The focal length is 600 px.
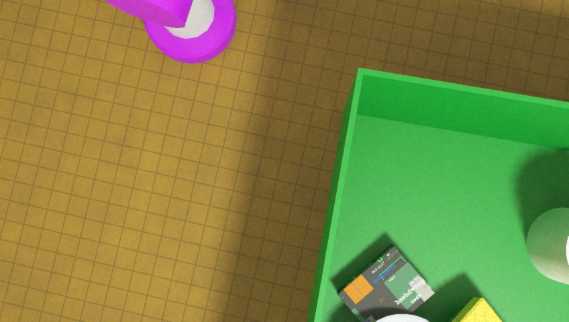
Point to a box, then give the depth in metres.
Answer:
(385,288), 0.684 metres

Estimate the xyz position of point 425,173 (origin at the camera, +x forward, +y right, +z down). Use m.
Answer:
(0.719, 0.169, 0.015)

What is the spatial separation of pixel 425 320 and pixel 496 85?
0.292 metres

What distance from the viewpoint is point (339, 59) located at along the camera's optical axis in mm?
736

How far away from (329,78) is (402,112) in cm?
11.8

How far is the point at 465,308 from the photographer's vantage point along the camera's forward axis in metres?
0.665

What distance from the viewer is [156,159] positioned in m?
0.737

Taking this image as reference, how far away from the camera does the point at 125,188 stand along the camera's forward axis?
736 millimetres

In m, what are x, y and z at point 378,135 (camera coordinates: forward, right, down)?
(0.724, 0.114, -0.031)

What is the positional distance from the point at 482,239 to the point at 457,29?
0.255 metres

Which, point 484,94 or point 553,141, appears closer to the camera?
point 484,94

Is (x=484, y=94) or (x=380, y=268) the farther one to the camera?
(x=380, y=268)

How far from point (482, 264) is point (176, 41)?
446 mm

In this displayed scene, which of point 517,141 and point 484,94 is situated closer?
point 484,94

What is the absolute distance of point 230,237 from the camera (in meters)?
0.726

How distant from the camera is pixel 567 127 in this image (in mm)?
578

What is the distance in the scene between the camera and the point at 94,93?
74.7 centimetres

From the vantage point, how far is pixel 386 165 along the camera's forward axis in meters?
0.721
